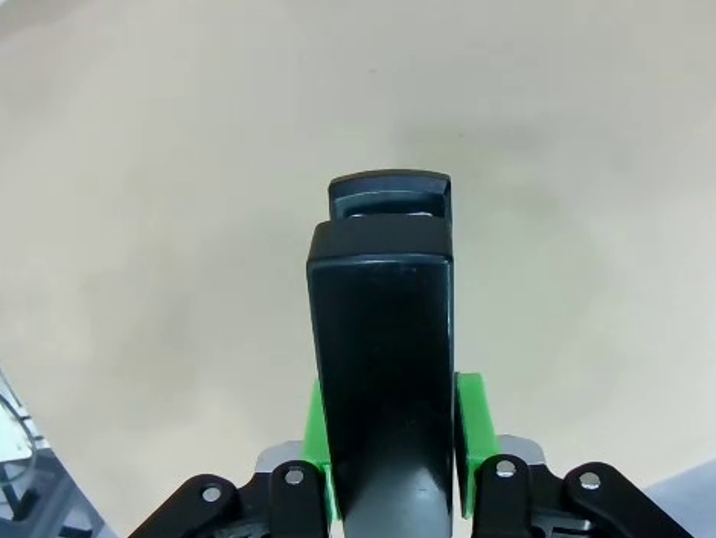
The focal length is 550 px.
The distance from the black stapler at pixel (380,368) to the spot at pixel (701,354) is 36.0 cm.
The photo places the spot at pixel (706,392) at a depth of 37.1 cm.
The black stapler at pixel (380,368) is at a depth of 10.5 cm.
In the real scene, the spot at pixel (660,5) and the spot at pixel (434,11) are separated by 13.7 cm, point to point.
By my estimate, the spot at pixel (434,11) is 27.4 cm from the camera.
